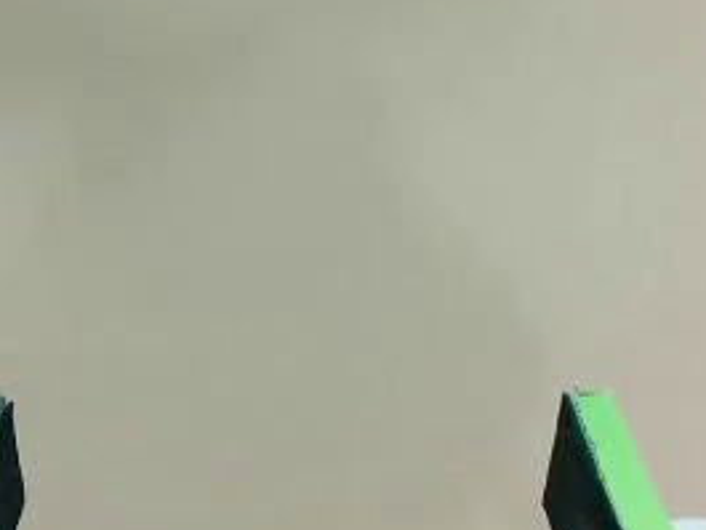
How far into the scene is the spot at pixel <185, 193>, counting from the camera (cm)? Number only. 35.4
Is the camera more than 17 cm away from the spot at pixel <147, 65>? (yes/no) yes
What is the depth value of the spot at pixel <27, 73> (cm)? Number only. 36.8
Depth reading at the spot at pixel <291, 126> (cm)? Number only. 37.4
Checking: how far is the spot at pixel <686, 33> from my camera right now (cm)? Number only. 42.6
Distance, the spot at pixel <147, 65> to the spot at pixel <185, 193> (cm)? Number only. 6.3
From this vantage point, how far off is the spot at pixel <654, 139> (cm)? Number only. 39.5
